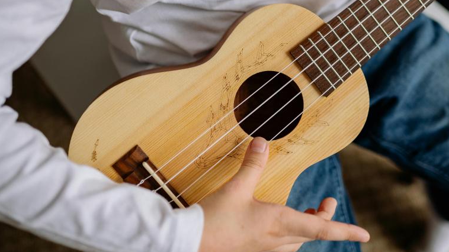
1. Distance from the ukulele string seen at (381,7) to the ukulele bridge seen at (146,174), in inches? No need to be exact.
9 inches
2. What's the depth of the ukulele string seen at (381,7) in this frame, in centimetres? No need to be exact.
53 centimetres
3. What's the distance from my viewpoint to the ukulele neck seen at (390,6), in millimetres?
530 millimetres
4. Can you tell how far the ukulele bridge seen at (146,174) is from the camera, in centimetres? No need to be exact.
49 centimetres
